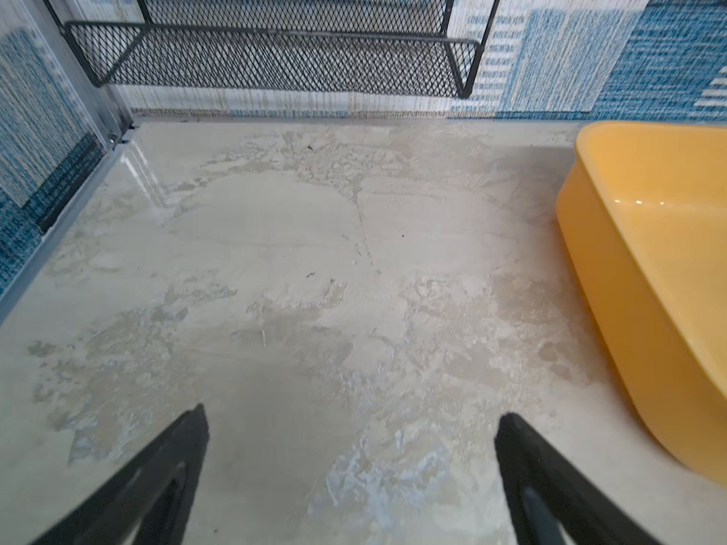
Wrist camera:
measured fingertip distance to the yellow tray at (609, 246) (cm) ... 20.4
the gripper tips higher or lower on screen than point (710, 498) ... higher
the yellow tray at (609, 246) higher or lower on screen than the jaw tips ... higher
